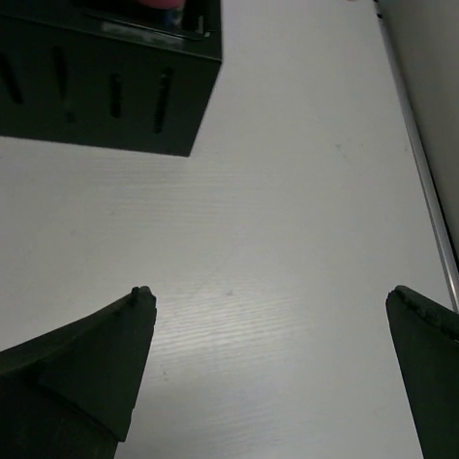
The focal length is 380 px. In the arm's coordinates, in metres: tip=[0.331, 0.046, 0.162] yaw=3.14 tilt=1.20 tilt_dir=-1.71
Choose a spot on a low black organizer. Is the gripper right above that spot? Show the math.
Low black organizer: pixel (73, 72)
Spot straight below the gripper: (197, 333)
Error right in the image ~ -0.101 m
Error up in the image ~ 0.146 m
Image right, in the arm's axes = (cos(yaw), sin(yaw)) = (cos(3.14), sin(3.14)) = (-1.000, 0.002)
Image up, in the arm's axes = (-sin(yaw), cos(yaw)) = (-0.002, -1.000)
Move = error right * image right + error up * image up = -0.101 * (-1.000, 0.002) + 0.146 * (-0.002, -1.000) = (0.101, -0.146) m
New position = tip + move = (0.331, 0.046) + (0.101, -0.146) = (0.432, -0.100) m
Length of the move = sqrt(0.101**2 + (-0.146)**2) = 0.178 m
Lined up (within 0.02 m)? 0.178 >= 0.02, so no
